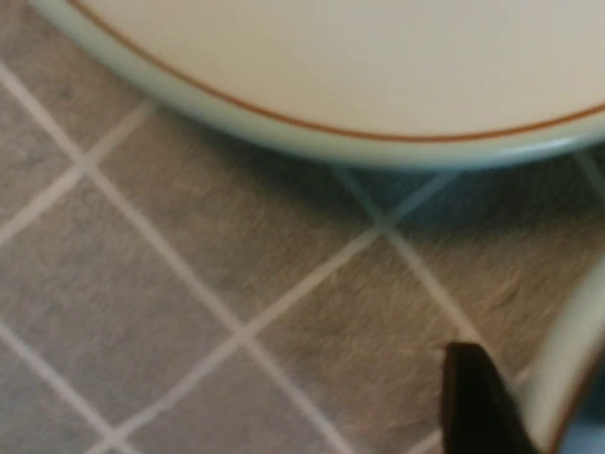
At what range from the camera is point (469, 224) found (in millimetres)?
113

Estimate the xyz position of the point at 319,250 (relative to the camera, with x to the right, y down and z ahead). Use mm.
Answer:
(3, 5, 116)

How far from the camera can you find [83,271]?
12.0 cm

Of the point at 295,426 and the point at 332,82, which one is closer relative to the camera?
the point at 332,82

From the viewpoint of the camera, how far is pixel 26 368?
0.415 feet

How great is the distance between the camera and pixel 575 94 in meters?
0.09

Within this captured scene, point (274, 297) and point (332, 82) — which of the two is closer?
point (332, 82)

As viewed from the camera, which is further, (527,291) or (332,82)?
(527,291)

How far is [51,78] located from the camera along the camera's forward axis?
0.11 metres

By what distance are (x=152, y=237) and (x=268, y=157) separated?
0.094ft

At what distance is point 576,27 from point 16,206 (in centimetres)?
10.8

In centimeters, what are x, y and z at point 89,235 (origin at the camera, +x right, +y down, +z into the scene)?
(-4.2, 0.2, 11.9)

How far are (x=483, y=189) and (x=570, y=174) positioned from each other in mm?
17

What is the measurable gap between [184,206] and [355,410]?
0.06m

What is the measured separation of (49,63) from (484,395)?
97 mm

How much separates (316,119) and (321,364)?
55 millimetres

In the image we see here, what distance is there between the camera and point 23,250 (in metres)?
0.12

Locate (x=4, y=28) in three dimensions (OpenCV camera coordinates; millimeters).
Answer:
(-54, -36, 110)

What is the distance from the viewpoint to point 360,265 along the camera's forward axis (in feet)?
0.38

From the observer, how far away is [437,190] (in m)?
0.11

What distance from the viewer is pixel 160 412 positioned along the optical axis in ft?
0.42
